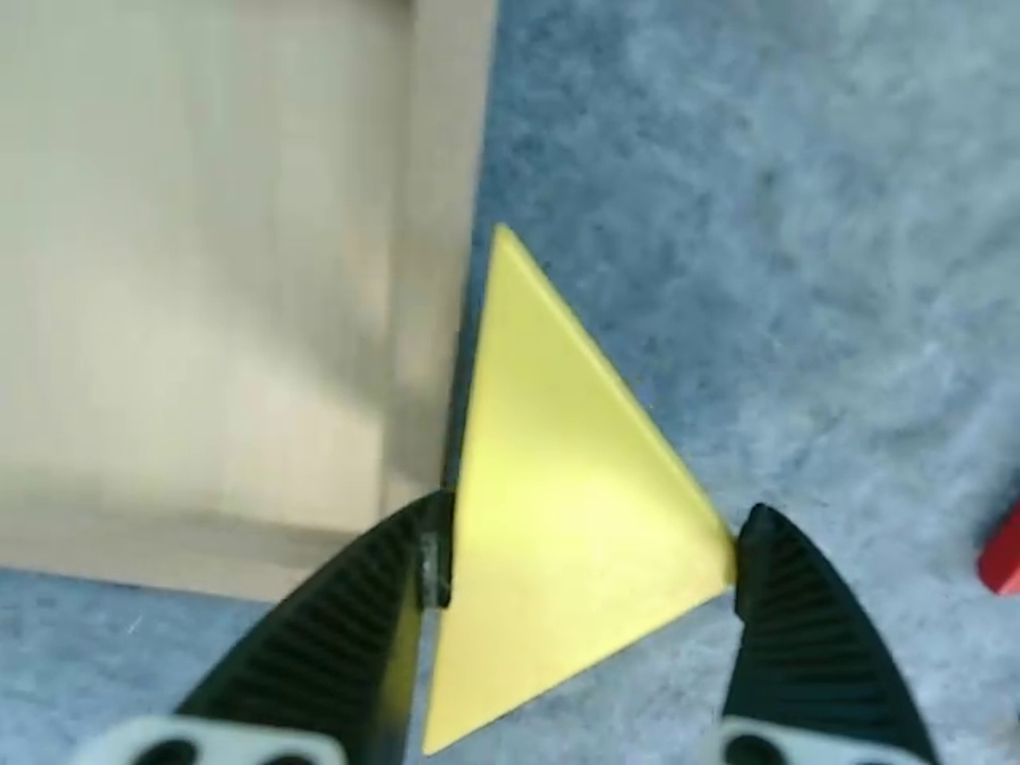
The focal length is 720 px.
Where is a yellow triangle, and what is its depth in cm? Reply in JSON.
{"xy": [590, 537], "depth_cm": 11.2}
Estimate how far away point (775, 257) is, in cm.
11.5
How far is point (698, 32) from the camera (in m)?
0.100
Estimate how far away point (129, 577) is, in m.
0.140
